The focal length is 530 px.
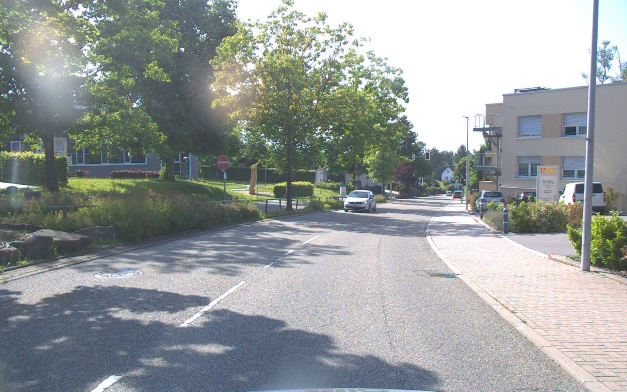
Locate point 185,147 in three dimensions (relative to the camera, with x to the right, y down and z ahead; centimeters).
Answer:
(-998, -323, 3955)

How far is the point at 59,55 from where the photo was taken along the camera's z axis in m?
11.2

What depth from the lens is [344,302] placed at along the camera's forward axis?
7326 mm

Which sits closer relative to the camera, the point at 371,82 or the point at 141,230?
the point at 141,230

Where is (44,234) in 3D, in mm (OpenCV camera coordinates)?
(-5685, 812, 10923)

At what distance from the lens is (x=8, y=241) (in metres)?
10.2

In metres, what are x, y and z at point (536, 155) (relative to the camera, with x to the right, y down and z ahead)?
(16.49, -2.65, 39.86)

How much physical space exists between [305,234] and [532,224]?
8839 mm

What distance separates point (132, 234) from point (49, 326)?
780 centimetres

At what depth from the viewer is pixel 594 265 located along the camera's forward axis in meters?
10.3

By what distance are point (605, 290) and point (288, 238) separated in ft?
32.1

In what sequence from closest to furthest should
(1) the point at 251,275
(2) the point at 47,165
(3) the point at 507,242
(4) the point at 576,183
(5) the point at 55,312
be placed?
(5) the point at 55,312 → (1) the point at 251,275 → (3) the point at 507,242 → (2) the point at 47,165 → (4) the point at 576,183

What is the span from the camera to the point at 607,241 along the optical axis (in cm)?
1016

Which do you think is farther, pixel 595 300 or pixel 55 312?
pixel 595 300

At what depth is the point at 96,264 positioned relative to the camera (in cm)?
1027

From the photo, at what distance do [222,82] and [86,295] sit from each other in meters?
21.9

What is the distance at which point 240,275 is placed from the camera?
937 cm

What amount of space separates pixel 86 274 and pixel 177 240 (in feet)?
19.0

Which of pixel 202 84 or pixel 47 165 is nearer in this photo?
pixel 47 165

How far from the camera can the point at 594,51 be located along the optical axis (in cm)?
952

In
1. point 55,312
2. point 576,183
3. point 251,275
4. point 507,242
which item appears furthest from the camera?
point 576,183

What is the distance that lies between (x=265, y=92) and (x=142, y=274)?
20.9 meters

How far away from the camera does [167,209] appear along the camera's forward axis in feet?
51.0
